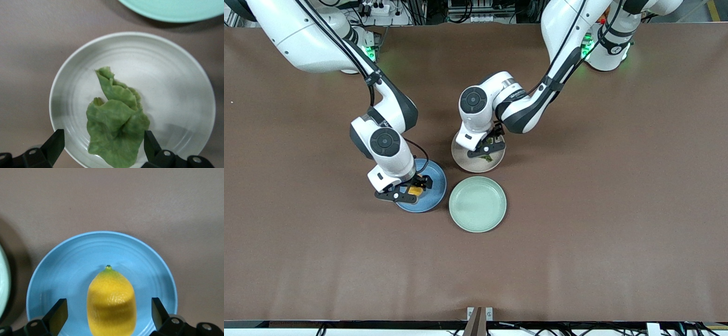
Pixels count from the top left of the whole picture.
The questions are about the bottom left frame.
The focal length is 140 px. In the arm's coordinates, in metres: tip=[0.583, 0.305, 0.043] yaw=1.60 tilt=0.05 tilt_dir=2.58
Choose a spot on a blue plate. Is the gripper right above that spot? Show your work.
Blue plate: pixel (55, 273)
Spot straight below the gripper: (109, 299)
Gap right in the picture ~ -0.070 m
Gap up in the picture ~ 0.026 m
Picture right, in the arm's axes = (cos(yaw), sin(yaw)) = (cos(1.60), sin(1.60)) = (-0.029, 1.000)
Picture up, in the arm's axes = (-sin(yaw), cos(yaw)) = (-1.000, -0.029)
Move = gap right * picture right + gap up * picture up = -0.070 * (-0.029, 1.000) + 0.026 * (-1.000, -0.029) = (-0.024, -0.071) m
Target = tip + move = (0.583, 0.305) + (-0.024, -0.071) = (0.559, 0.234) m
Distance to move = sqrt((-0.024)**2 + (-0.071)**2) = 0.075 m
Lined up (within 0.02 m)? 0.075 >= 0.02, so no
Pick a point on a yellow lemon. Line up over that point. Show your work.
Yellow lemon: pixel (111, 301)
Spot straight below the gripper: (109, 299)
Gap right in the picture ~ 0.002 m
Gap up in the picture ~ 0.007 m
Picture right, in the arm's axes = (cos(yaw), sin(yaw)) = (cos(1.60), sin(1.60)) = (-0.029, 1.000)
Picture up, in the arm's axes = (-sin(yaw), cos(yaw)) = (-1.000, -0.029)
Move = gap right * picture right + gap up * picture up = 0.002 * (-0.029, 1.000) + 0.007 * (-1.000, -0.029) = (-0.007, 0.002) m
Target = tip + move = (0.583, 0.305) + (-0.007, 0.002) = (0.576, 0.307) m
Distance to move = sqrt((-0.007)**2 + 0.002**2) = 0.007 m
Already lined up (within 0.02 m)? 0.007 < 0.02, so yes
